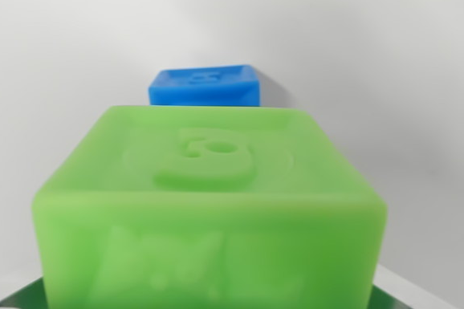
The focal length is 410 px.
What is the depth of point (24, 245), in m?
0.274
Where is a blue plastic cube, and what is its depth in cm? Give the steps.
Pixel: (227, 85)
Opposite edges: (150, 85), (258, 85)
Apparent span = 258 - 150 = 108 px
Real span ≈ 5.3 cm
Depth = focal length * real span / apparent span = 410 * 5.3 / 108 = 20.1 cm
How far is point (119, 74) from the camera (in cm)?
24.4
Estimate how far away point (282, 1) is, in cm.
23.2
